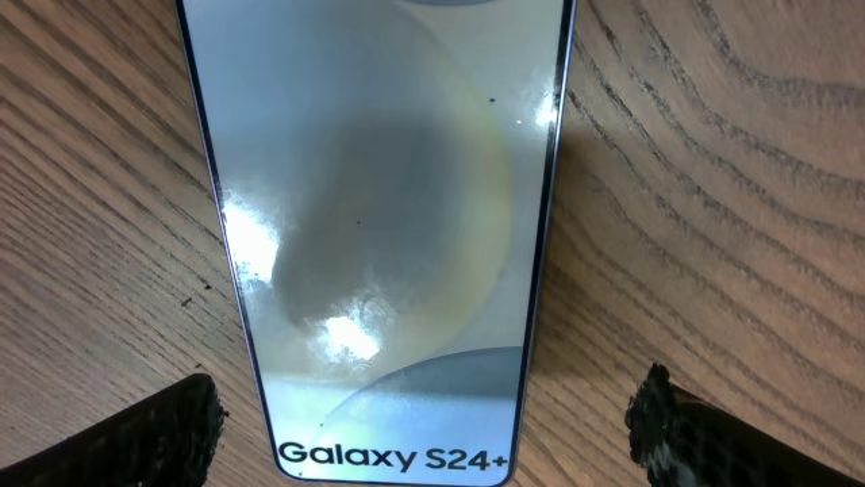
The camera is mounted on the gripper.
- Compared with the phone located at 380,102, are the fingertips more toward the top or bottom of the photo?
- Bottom.
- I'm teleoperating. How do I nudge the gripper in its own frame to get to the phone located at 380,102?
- Left: 1.0 centimeters, up: 5.9 centimeters, forward: 2.1 centimeters.
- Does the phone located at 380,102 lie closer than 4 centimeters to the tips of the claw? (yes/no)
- No.
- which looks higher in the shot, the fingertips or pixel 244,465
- The fingertips.
